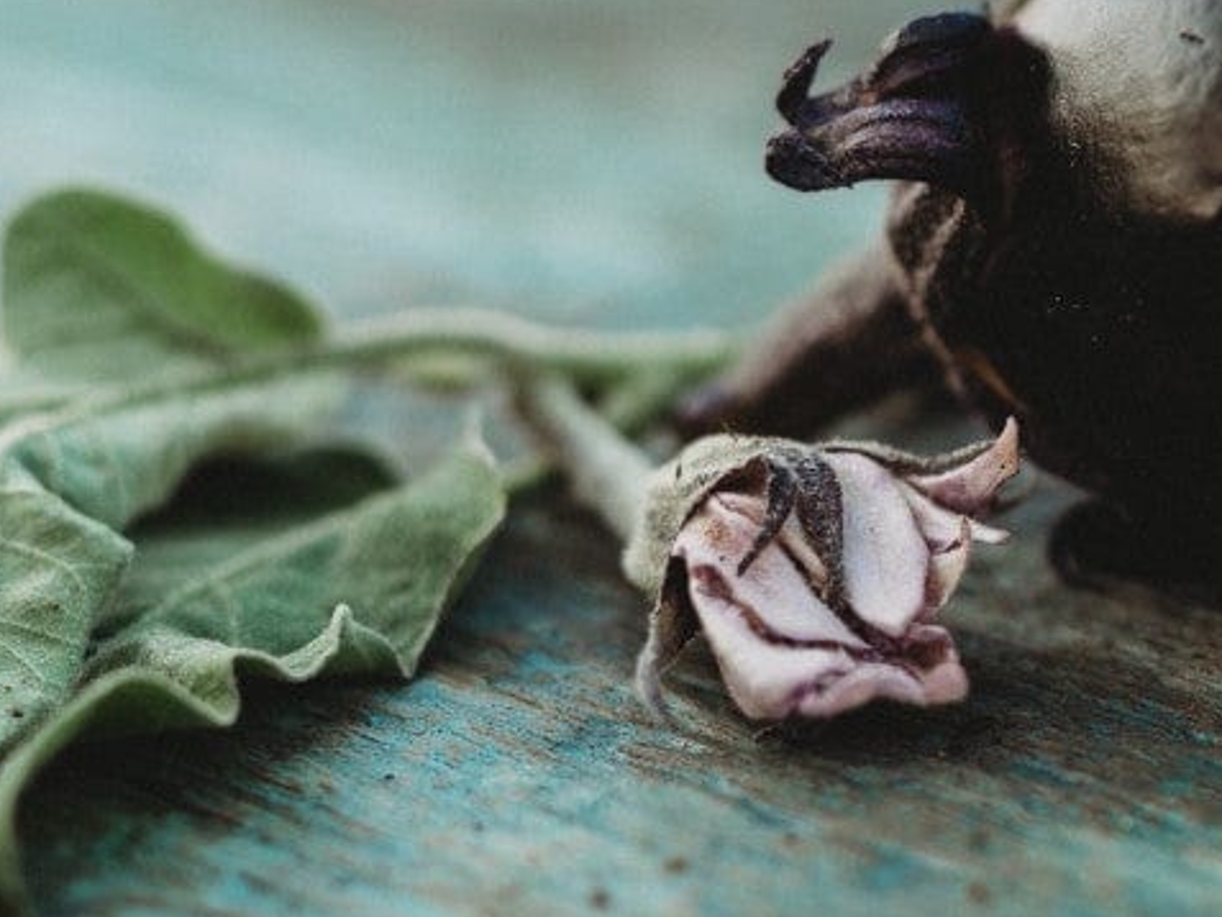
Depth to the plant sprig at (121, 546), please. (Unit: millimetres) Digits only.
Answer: 466
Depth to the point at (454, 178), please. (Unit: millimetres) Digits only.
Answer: 634
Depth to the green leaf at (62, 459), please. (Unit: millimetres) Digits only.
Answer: 483
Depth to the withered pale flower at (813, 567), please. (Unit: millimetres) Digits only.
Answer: 454
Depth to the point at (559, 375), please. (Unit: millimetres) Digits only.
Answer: 526
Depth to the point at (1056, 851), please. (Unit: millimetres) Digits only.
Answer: 439
